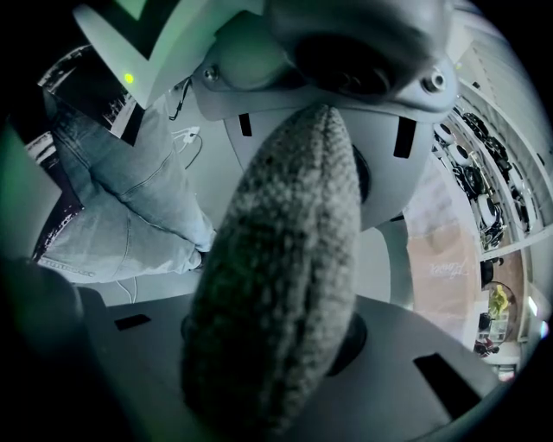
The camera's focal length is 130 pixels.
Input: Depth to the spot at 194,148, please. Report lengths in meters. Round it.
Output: About 1.00 m.
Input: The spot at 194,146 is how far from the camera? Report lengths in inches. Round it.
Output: 40 in or so.
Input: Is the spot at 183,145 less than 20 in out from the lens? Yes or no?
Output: No
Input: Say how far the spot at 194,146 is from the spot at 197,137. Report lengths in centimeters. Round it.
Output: The distance is about 11 cm.
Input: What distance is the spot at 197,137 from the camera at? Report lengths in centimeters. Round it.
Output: Maybe 102 cm.
